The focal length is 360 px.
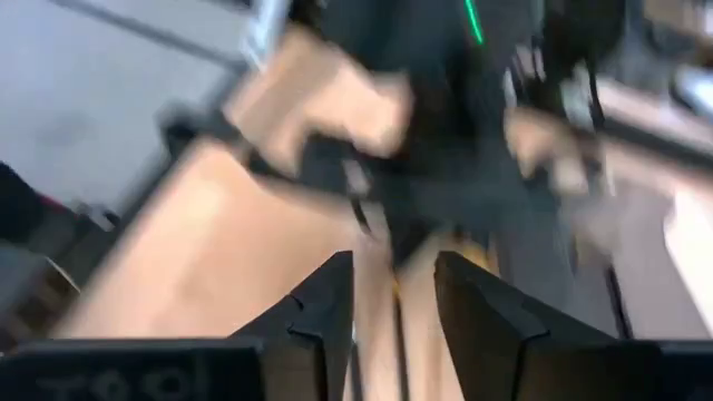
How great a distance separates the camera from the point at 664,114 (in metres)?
0.622

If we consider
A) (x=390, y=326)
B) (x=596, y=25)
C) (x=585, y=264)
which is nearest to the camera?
(x=390, y=326)

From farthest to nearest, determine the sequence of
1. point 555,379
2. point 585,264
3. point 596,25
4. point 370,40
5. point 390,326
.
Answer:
point 596,25 → point 585,264 → point 390,326 → point 370,40 → point 555,379

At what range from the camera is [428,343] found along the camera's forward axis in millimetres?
260

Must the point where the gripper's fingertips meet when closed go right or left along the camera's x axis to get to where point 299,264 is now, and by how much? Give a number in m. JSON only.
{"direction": "left", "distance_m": 0.055}

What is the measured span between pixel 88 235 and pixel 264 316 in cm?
21.8

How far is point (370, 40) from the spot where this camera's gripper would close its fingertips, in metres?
0.086

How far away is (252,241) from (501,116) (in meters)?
0.191

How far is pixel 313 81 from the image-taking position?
1.387ft

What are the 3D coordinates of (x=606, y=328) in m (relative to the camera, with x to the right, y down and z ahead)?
(0.213, 0.107, 0.309)

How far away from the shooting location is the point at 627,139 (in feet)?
1.681

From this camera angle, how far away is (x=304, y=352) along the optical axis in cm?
5.1

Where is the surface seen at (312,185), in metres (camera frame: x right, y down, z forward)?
(-0.028, -0.011, 0.221)

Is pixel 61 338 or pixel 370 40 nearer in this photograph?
pixel 370 40

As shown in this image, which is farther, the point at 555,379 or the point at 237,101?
the point at 237,101

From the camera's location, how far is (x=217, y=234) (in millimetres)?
269

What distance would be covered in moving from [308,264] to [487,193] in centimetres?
15.1

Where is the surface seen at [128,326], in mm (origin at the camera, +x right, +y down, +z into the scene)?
(-137, 73, 215)

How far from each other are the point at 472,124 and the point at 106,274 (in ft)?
0.792

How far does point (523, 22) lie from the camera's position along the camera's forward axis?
179mm

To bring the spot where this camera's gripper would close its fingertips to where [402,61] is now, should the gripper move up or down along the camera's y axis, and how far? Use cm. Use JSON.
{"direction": "up", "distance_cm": 7.5}

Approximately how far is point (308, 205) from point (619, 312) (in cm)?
29.5

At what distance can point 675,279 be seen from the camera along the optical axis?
300 mm

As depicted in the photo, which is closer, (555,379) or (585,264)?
(555,379)

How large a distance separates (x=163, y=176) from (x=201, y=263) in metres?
0.086

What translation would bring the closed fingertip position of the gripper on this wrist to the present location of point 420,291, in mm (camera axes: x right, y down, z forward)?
(38, 50, 177)

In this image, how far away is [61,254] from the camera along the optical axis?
0.198m
